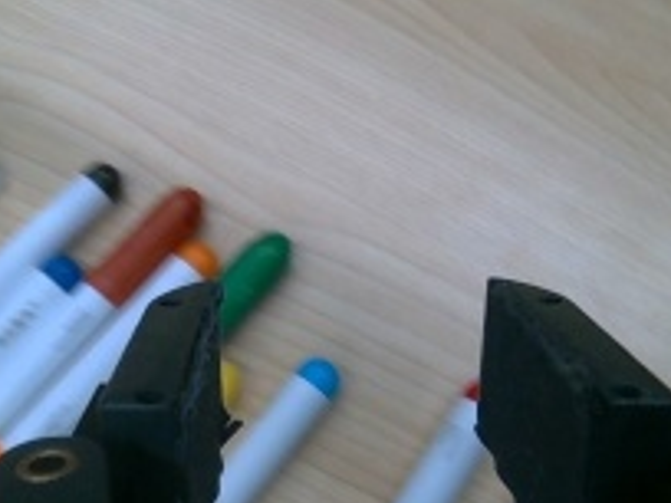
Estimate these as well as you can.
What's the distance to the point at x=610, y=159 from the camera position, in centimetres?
About 26.6 centimetres from the camera.

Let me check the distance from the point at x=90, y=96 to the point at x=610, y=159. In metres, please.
Close to 0.193 metres.

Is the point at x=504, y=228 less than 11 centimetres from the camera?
No.

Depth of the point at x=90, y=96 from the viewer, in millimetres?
268 millimetres.

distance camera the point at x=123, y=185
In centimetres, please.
It's 25.5 centimetres away.

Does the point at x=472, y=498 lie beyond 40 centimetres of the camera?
No.

